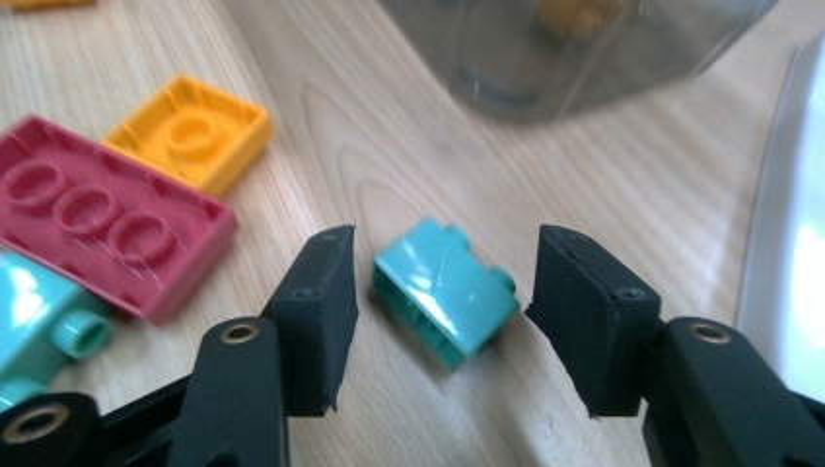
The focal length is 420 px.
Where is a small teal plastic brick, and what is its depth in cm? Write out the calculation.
Position in the image: (446, 290)
Edges: (397, 240), (492, 335)
Apparent size = √((492 − 397)² + (335 − 240)²) = 134 px
Real size ≈ 2.8 cm
Depth = focal length × real size ÷ apparent size = 420 × 2.8 ÷ 134 = 8.8 cm
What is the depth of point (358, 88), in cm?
15.1
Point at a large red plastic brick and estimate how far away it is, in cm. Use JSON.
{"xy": [107, 234], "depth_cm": 10.3}
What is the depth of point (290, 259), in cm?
11.4
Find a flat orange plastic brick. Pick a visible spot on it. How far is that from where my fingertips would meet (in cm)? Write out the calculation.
Where the fingertips would meet: pixel (444, 257), depth ≈ 11.2 cm
Flat orange plastic brick: pixel (189, 133), depth ≈ 12.3 cm
Forward = object depth − fingertip depth = 12.3 − 11.2 = 1.1 cm
Right of the fingertips ≈ -7.4 cm
Down from the fingertips ≈ -3.6 cm
Total distance = √(forward² + right² + down²) = √(1.1² + (-7.4)² + (-3.6)²) = 8.3 cm
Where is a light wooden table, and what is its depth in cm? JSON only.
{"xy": [623, 154], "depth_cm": 14.9}
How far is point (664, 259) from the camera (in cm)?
12.8
